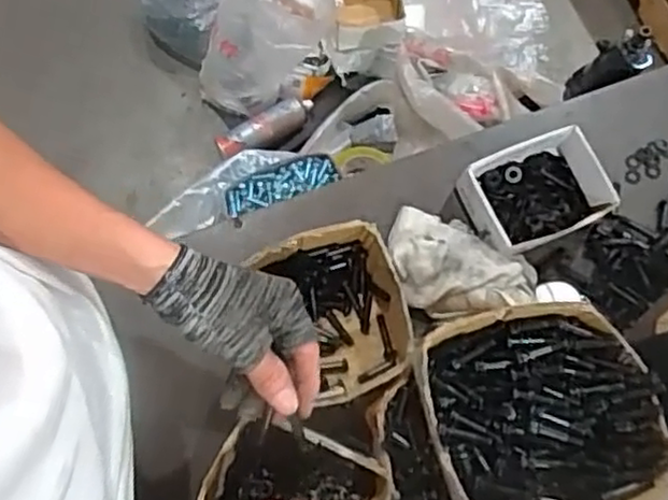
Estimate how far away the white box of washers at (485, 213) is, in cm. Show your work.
Edges: (471, 222), (598, 161)
Physical size ≈ 13.6 cm
Apparent size = √((598 - 471)² + (222 - 161)²) = 141 px
Focal length ≈ 710 px
Distance = focal length × physical size / apparent size = 710 × 13.6 / 141 = 68.5 cm
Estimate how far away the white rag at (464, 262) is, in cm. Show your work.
Edges: (391, 226), (534, 300)
Physical size ≈ 15.0 cm
Apparent size = √((534 - 391)² + (300 - 226)²) = 161 px
Distance = focal length × physical size / apparent size = 710 × 15.0 / 161 = 66.1 cm
